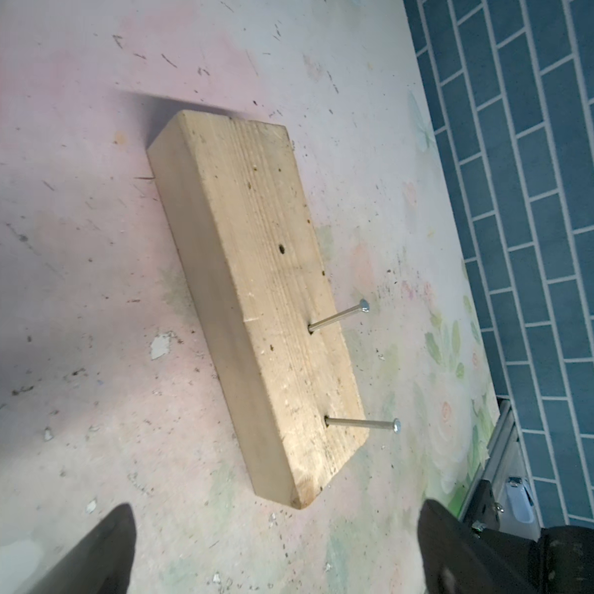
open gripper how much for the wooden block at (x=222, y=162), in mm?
about 85 millimeters
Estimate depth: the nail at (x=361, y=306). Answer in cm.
about 23.4 centimeters
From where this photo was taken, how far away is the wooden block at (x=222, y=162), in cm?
about 17.5 centimeters
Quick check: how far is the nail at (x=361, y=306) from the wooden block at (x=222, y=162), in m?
about 0.127 meters
